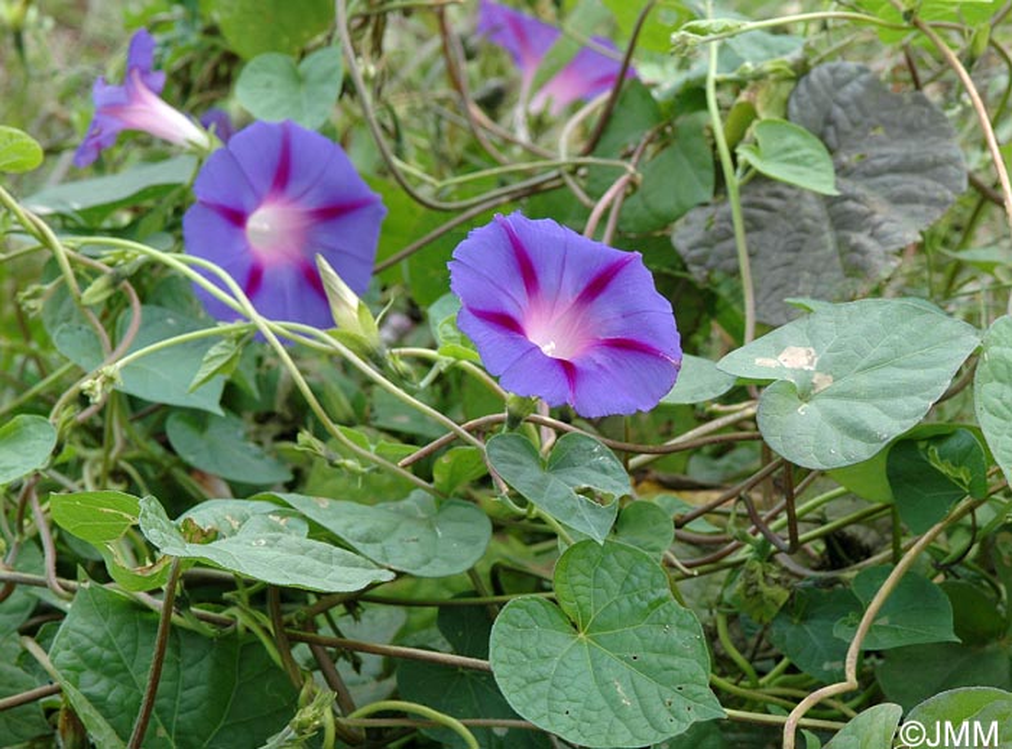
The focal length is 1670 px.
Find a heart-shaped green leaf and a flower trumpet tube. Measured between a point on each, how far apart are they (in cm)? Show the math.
Heart-shaped green leaf: at (850, 378), depth ≈ 38.1 cm
Flower trumpet tube: at (565, 317), depth ≈ 40.5 cm
Offset in the image plane ≈ 6.6 cm
Depth offset = 40.5 - 38.1 = 2.4 cm
Distance = √(offset in the image plane² + depth offset²) = √(6.6² + 2.4²) = 7.0 cm
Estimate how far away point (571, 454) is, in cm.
38.2
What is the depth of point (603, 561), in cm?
37.7
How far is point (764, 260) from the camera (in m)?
0.496
